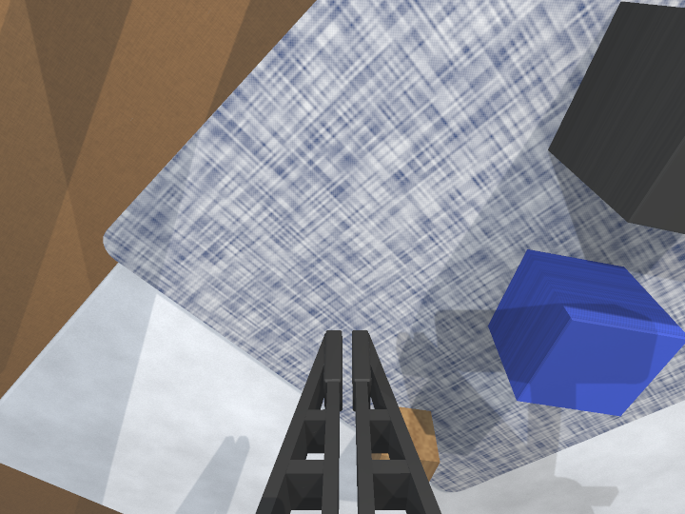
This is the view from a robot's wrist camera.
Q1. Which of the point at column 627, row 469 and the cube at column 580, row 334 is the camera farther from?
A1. The point at column 627, row 469.

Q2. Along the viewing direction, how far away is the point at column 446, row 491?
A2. 30.0 cm.

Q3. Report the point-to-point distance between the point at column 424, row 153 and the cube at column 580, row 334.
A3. 8.7 cm.

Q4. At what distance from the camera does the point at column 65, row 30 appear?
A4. 72.3 cm.

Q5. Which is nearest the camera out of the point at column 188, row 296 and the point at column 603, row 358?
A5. The point at column 603, row 358.

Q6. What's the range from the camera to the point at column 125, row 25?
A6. 71.7 cm.

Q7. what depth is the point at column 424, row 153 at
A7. 16.4 cm.

